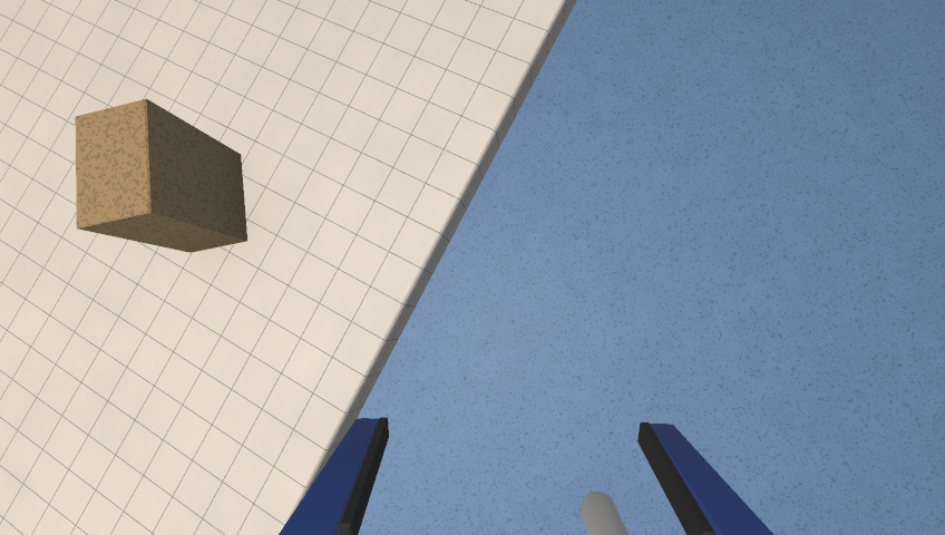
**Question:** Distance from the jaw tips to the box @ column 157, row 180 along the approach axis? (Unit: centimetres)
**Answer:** ~12.7 centimetres

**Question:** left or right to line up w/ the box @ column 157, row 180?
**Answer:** left

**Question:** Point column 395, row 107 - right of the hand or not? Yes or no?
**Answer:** no

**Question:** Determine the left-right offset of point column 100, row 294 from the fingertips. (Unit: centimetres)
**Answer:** left by 28.9 centimetres

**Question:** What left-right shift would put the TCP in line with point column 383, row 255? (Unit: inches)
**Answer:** left by 2.9 inches

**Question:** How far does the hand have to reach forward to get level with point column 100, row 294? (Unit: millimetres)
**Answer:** ~180 millimetres

